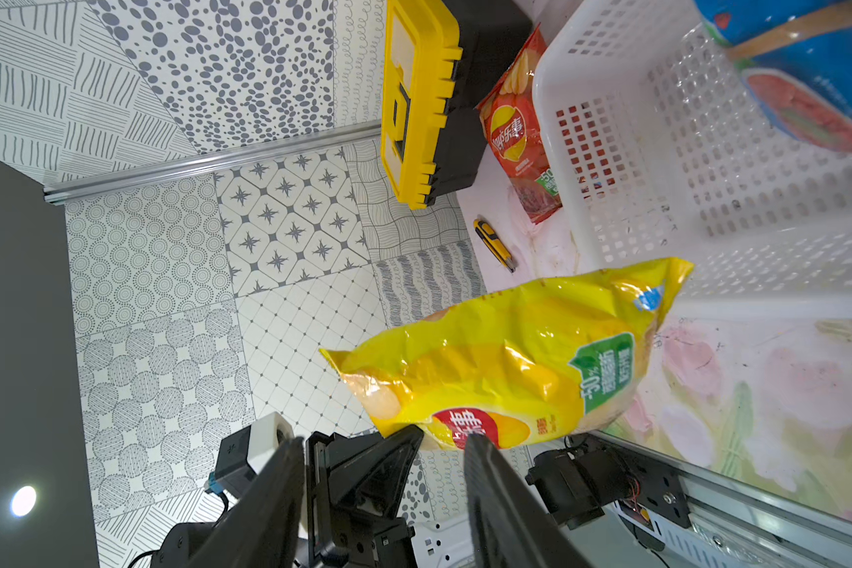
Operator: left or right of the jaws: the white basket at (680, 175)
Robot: The answer is right.
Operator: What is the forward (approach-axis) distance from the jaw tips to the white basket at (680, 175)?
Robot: 28.4 cm in the pointing direction.
